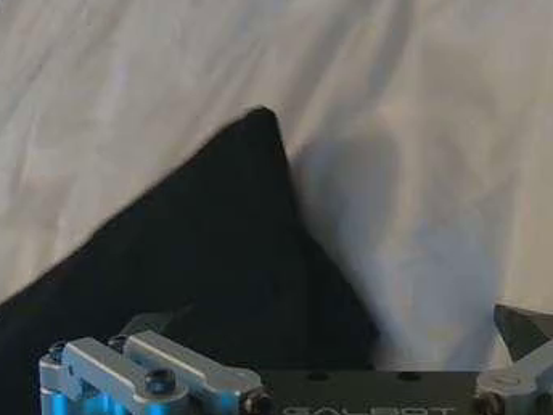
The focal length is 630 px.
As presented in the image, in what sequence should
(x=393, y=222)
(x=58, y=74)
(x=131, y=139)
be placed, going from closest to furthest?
1. (x=393, y=222)
2. (x=131, y=139)
3. (x=58, y=74)

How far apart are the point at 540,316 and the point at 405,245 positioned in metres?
0.066

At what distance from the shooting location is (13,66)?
2.635 ft

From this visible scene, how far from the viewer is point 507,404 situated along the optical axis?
12.0 centimetres

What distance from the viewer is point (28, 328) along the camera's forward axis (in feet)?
1.092

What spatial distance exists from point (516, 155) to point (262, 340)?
11.3 cm

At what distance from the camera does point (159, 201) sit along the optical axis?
31.7 centimetres

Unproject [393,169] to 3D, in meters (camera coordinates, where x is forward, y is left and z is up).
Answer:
(0.258, -0.048, 0.016)

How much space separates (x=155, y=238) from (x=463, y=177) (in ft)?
0.494

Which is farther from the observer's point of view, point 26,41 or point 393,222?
point 26,41

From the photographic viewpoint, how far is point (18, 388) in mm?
322

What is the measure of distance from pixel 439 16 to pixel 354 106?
0.058 m

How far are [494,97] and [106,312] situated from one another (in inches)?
7.87

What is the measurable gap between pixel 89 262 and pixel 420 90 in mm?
185

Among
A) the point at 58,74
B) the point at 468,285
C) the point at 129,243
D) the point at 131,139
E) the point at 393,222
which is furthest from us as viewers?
the point at 58,74

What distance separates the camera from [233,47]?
1.380ft

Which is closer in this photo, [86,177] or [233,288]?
[233,288]

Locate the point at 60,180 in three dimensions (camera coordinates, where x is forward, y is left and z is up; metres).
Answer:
(0.464, 0.155, 0.020)

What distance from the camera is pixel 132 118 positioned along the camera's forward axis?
443 millimetres

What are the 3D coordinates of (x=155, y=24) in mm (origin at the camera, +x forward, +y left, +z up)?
(519, 100, 151)

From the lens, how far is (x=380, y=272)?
0.236m

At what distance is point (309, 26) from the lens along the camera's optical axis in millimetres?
371

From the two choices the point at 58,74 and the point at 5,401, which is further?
the point at 58,74
